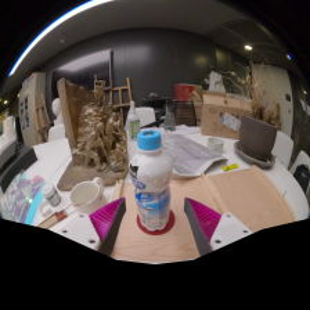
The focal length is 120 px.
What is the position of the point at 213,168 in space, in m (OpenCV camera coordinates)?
(0.223, 0.053, 0.425)

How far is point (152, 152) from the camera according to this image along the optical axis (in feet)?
0.49

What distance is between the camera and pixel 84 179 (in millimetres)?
336

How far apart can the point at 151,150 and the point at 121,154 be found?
1.093ft

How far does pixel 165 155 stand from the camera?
0.527 feet

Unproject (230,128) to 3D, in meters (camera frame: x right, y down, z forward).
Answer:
(0.493, -0.174, 0.675)

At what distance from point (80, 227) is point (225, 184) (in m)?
0.39

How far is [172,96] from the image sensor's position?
2148mm

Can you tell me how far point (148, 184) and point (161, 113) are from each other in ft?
6.13

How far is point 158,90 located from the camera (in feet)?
6.78

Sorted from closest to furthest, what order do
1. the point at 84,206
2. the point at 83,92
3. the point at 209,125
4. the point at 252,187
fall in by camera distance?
the point at 84,206, the point at 252,187, the point at 83,92, the point at 209,125

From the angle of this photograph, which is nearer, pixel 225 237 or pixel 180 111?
pixel 225 237

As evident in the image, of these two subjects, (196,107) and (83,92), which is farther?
(196,107)

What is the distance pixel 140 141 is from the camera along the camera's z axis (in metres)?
0.15

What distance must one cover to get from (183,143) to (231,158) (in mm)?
259

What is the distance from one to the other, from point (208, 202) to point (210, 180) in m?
0.08

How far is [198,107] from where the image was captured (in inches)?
70.00

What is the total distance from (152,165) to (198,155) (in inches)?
15.16

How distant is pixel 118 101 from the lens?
204.1 cm

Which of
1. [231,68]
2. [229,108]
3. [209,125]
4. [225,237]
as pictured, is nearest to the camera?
[225,237]

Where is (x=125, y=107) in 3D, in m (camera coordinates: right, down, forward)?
(-0.579, -0.893, 2.125)

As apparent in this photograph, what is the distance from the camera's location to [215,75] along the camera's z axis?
5.379 feet

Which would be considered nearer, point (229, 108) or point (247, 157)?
point (247, 157)
